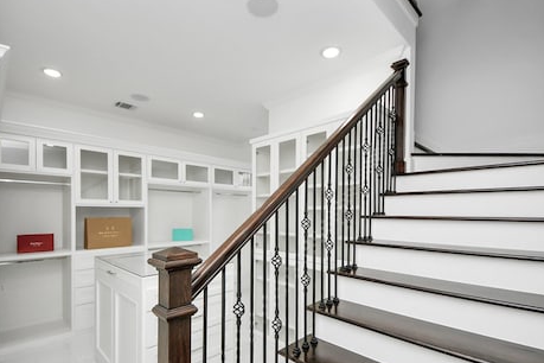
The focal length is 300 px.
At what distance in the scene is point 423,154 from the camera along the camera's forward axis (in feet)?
9.40

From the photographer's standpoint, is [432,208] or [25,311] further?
[25,311]

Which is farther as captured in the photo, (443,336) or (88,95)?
(88,95)

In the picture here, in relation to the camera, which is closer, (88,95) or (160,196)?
(88,95)

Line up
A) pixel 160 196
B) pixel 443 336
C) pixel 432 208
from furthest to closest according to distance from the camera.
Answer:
pixel 160 196 > pixel 432 208 > pixel 443 336

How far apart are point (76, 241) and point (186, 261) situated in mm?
3272

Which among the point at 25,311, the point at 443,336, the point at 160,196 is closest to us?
the point at 443,336

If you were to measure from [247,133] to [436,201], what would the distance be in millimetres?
3627

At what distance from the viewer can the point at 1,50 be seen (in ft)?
5.42

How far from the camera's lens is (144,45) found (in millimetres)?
2554

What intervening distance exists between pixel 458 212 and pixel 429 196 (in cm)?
20

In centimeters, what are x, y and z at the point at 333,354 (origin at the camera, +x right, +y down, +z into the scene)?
(30, 86, 143)

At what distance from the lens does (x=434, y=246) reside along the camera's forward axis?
5.81 ft

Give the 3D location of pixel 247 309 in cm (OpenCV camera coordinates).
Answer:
(-30, 149, 335)

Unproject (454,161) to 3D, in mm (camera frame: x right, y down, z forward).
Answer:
(1856, -179, 3172)

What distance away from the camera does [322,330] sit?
62.2 inches

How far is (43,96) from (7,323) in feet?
8.63

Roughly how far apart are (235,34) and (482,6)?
2750mm

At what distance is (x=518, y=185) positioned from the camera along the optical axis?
1954mm

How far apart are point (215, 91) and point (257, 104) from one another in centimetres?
65

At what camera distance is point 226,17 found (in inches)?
88.5

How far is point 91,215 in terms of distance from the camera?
3.83m

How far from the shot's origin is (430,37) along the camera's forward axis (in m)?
3.67
